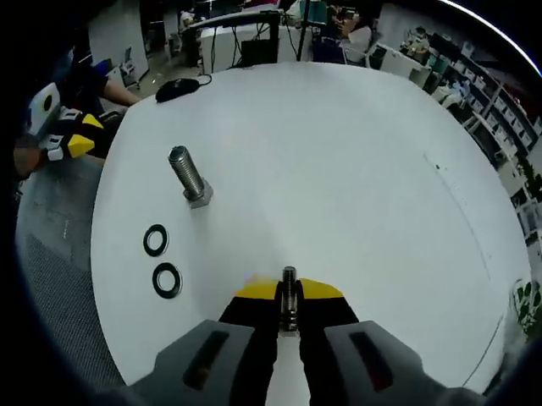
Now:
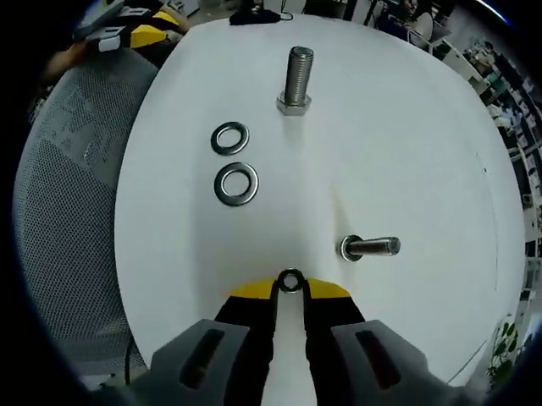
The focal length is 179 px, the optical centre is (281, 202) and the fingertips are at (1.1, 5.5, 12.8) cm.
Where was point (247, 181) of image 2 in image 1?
[173, 277]
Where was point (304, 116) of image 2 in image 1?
[209, 204]
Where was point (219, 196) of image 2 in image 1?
[158, 292]
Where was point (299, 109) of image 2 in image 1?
[202, 200]
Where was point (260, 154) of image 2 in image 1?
[179, 250]
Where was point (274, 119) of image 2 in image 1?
[185, 214]
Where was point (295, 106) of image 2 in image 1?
[198, 198]
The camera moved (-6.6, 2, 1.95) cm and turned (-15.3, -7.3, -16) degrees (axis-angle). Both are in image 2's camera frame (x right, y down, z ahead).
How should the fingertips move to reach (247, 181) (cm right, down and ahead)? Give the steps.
Same point in image 1: (173, 277)
Lens distortion: too large to triangulate
Depth by eye: about 13.9 cm
Right of the camera = (x - centre x) * depth / focal length = (247 - 281) * 13.9 / 179 = -2.6 cm
Down from the camera = (y - centre y) * depth / focal length = (181 - 202) * 13.9 / 179 = -1.6 cm
From the fingertips = (right, down, depth) - fingertips = (-2.6, -1.6, 13.9) - (1.1, 5.5, 12.8) = (-3.7, -7.1, 1.1) cm
Between the fingers? no
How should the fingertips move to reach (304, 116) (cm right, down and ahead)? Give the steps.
Same point in image 1: (209, 204)
Lens distortion: too large to triangulate
Depth by eye: about 15.9 cm
Right of the camera: about 2.2 cm
Down from the camera: about -8.3 cm
From the fingertips = (right, down, depth) - fingertips = (2.2, -8.3, 15.9) - (1.1, 5.5, 12.8) = (1.1, -13.8, 3.1) cm
Between the fingers? no
